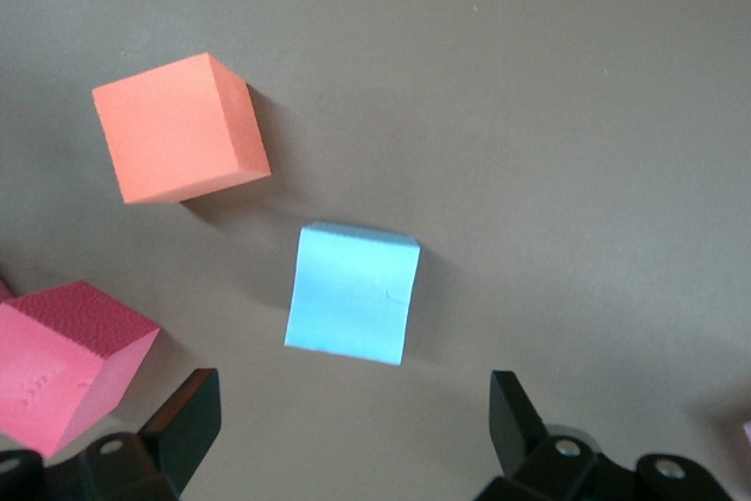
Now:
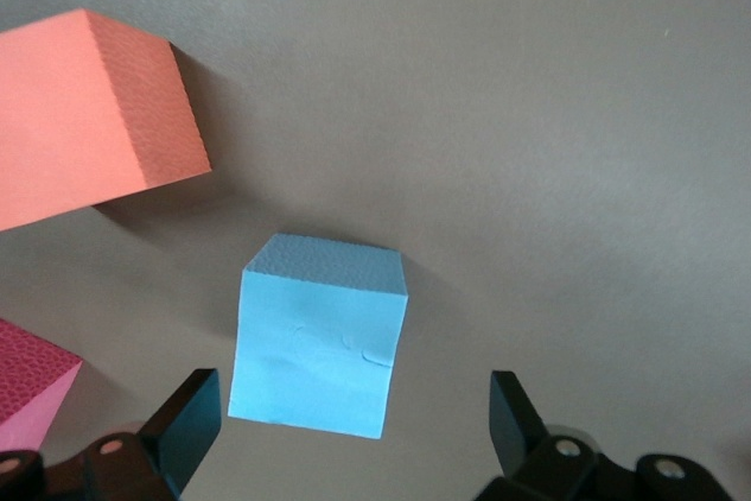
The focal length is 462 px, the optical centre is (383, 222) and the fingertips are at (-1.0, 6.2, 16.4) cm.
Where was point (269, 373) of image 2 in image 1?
[318, 309]
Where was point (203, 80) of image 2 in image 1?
[268, 109]
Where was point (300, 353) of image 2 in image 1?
[341, 293]
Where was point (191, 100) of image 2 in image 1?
[259, 123]
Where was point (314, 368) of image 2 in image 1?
[351, 305]
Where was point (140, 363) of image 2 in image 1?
[206, 331]
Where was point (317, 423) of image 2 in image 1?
[352, 350]
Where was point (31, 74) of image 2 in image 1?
[169, 94]
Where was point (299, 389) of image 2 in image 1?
[339, 322]
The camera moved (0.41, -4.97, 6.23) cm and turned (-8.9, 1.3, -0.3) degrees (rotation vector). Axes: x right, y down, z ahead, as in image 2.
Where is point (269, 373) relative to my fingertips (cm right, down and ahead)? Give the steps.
In image 1: (318, 309)
Lens distortion: small
Corrected for the turn = (318, 309) rotated by (8.9, -1.3, 0.3) degrees = (308, 236)
Disparity in y = 236 − 373 = -137 px
Pixels from centre = 236 − 222 = 14 px
Depth = (focal length × move down − pixels from centre × move ahead) ÷ disparity = (462 × (-4.97) − 14 × 6.23) ÷ (-137) = (-2296.14 − 87.22) ÷ (-137) = -2383.36 ÷ (-137) = 17.4 cm
Right of the camera = (x − centre x) × depth ÷ focal length = (269 − 383) × 17.4 ÷ 462 = -4.3 cm
Down from the camera = (y − centre y) × depth ÷ focal length = (373 − 222) × 17.4 ÷ 462 = 5.7 cm
Offset = (right, down, depth) − fingertips = (-4.3, 5.7, 17.4) − (-1.0, 6.2, 16.4) = (-3.3, -0.5, 1.0) cm
If I closed now, would that point be between the fingertips? maybe
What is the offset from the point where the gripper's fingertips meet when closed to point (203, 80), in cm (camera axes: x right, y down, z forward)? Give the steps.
In image 1: (268, 109)
Lens distortion: small
Corrected for the turn = (268, 109) rotated by (8.9, -1.3, 0.3) degrees = (251, 28)
Disparity in y = 28 − 80 = -52 px
Pixels from centre = 28 − 222 = -194 px
Depth = (focal length × move down − pixels from centre × move ahead) ÷ disparity = (462 × (-4.97) − (-194) × 6.23) ÷ (-52) = (-2296.14 − (-1208.62)) ÷ (-52) = -1087.52 ÷ (-52) = 20.9 cm
Right of the camera = (x − centre x) × depth ÷ focal length = (203 − 383) × 20.9 ÷ 462 = -8.1 cm
Down from the camera = (y − centre y) × depth ÷ focal length = (80 − 222) × 20.9 ÷ 462 = -6.4 cm
Offset = (right, down, depth) − fingertips = (-8.1, -6.4, 20.9) − (-1.0, 6.2, 16.4) = (-7.1, -12.6, 4.5) cm
If I closed now, would that point be between the fingertips? no
